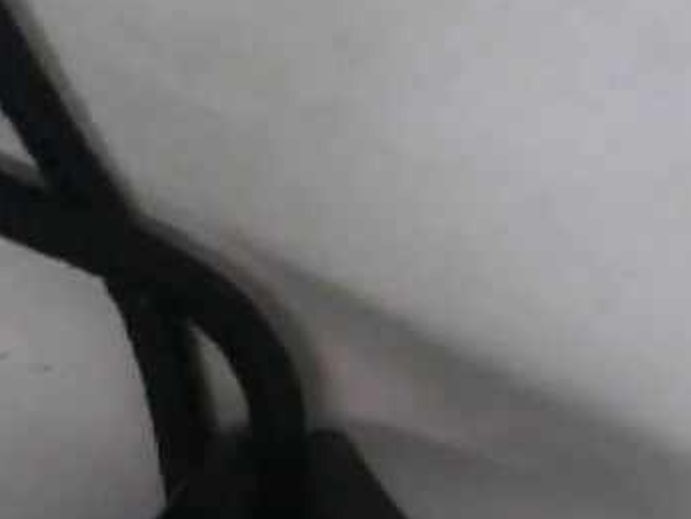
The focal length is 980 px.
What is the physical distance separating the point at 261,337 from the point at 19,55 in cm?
4.4

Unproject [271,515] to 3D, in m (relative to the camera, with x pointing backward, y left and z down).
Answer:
(-0.118, 0.009, 0.031)

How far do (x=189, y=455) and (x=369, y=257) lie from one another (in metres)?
0.03

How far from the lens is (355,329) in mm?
127

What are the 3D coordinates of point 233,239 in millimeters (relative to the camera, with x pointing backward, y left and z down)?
(-123, 14, -3)

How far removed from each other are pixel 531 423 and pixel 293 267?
3.7 centimetres

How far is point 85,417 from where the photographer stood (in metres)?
0.13

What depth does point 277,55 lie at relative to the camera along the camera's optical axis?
0.389 feet

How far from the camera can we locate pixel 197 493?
9.7 centimetres

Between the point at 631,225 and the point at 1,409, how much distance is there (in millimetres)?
84

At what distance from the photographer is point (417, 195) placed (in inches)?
4.86

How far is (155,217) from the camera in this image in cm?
12.2

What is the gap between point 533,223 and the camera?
12.5 centimetres

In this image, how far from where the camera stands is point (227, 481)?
0.327 feet

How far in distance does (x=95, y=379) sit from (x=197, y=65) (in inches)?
1.68

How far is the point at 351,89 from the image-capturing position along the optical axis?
0.394 feet

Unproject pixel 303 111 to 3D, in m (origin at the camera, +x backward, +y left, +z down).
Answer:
(-0.120, 0.005, -0.018)
